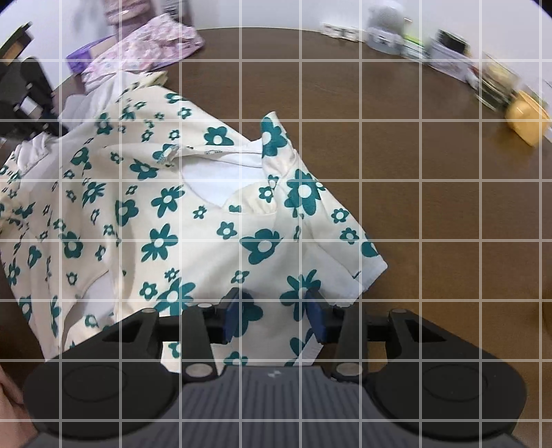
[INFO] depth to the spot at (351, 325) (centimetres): 8.0
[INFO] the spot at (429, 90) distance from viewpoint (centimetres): 34.5
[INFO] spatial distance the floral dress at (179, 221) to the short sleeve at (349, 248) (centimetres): 11.5
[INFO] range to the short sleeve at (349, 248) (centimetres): 15.6
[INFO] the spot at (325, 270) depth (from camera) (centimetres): 15.0
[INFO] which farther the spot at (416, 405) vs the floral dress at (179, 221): floral dress at (179, 221)
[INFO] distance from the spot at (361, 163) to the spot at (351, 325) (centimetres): 20.1
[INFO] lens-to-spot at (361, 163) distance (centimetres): 24.3
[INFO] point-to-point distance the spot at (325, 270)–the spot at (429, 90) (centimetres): 41.4
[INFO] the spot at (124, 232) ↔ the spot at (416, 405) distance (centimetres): 20.5
